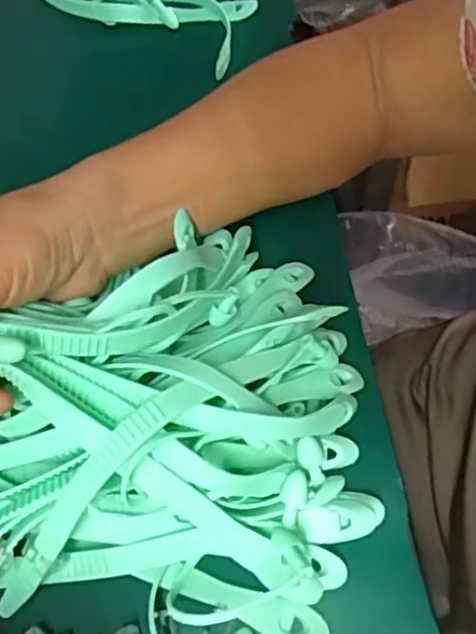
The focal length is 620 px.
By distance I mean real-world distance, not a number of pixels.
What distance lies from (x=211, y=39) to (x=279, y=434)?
321mm

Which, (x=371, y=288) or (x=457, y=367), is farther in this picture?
(x=371, y=288)

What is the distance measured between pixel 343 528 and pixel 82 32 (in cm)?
39.1

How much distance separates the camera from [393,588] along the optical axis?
0.875 feet

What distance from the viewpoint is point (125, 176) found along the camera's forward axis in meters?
0.279

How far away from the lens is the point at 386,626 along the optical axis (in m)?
0.261

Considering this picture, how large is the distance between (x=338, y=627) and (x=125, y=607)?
0.293 feet

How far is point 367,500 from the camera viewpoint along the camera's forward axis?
276 millimetres

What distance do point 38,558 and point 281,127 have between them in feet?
0.733

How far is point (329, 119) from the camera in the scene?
31.6 cm

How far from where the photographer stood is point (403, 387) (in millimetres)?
460

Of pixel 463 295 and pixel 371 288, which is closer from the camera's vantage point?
pixel 463 295

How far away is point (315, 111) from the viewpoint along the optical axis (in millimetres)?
313

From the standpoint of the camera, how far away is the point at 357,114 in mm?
323

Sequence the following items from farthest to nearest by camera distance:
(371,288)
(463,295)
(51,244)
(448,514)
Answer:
(371,288), (463,295), (448,514), (51,244)

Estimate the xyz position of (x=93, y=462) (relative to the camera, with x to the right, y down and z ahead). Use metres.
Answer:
(-0.056, 0.056, 0.248)

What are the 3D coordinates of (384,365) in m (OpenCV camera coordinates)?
(0.116, 0.037, 0.490)

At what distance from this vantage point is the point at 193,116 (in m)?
0.304

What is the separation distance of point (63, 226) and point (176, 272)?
50 millimetres

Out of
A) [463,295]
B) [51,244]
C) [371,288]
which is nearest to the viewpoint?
[51,244]

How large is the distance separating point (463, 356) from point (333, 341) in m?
0.174

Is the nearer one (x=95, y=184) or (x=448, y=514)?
(x=95, y=184)

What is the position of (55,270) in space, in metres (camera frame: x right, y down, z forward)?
(-0.074, -0.019, 0.255)
